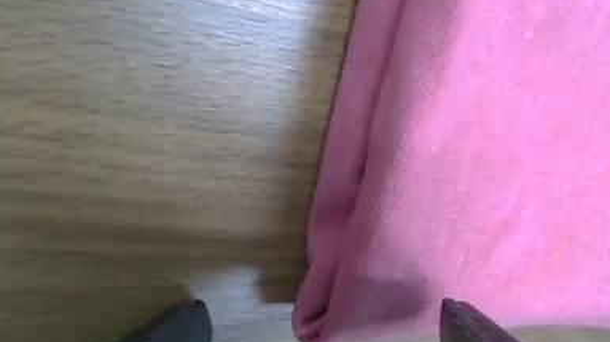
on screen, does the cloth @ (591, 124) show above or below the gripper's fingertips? In the 2D image, the cloth @ (591, 124) is above the gripper's fingertips.
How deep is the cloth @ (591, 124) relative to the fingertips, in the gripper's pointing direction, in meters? Around 0.054m to go.
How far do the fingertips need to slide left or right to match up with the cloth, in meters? 0.075m to the right, roughly.
